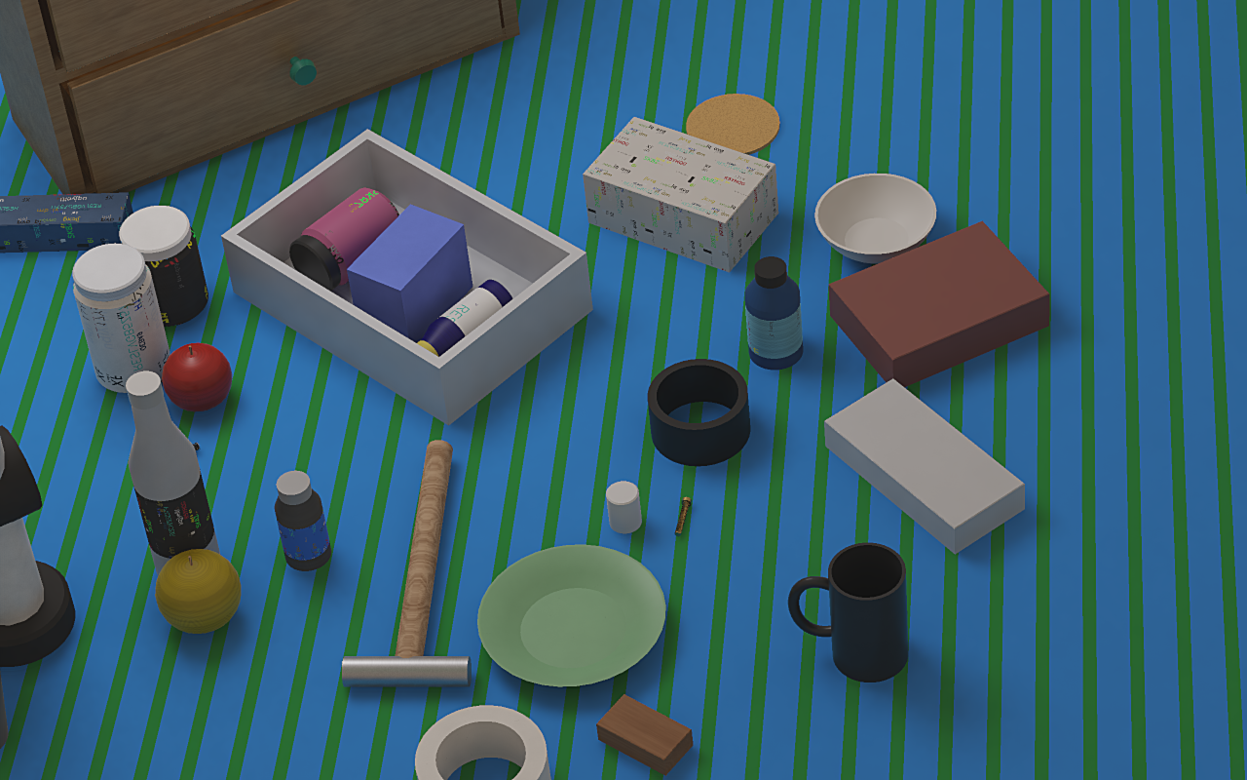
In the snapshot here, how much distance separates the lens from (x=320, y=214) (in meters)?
3.355

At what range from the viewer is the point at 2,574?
2941 millimetres

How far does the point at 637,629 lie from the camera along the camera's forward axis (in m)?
2.955

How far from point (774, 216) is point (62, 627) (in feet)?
2.709

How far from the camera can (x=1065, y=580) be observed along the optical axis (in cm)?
296.9

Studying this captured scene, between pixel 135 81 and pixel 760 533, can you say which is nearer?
pixel 760 533

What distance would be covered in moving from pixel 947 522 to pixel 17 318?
3.168 ft

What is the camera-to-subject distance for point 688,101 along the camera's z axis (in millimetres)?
3477

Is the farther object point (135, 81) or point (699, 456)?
point (135, 81)

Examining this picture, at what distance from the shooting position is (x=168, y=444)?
2.938 m

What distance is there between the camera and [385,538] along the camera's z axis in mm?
3071

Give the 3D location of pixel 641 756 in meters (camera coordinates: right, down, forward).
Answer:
(0.015, 0.309, 2.852)

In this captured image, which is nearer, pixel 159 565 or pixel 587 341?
pixel 159 565

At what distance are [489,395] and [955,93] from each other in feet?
2.024

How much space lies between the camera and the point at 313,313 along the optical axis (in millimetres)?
3230

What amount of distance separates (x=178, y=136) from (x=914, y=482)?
88.3 cm

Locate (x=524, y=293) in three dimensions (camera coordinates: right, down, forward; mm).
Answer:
(-93, -90, 3179)
